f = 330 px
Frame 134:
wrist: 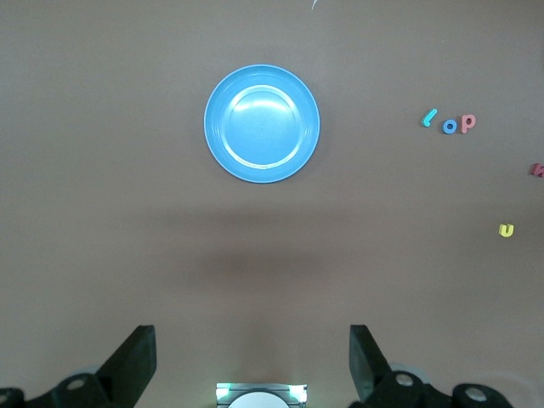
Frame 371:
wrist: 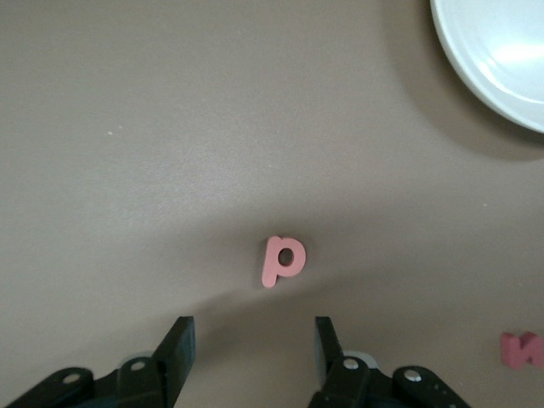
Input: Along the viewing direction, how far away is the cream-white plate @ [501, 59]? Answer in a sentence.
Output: It's 0.226 m away.
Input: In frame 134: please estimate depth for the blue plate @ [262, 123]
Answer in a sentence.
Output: It's roughly 0.577 m from the lens.
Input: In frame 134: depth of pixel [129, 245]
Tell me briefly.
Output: 0.624 m or so.
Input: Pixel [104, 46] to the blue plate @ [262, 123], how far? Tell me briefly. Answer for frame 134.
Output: Looks like 0.293 m.
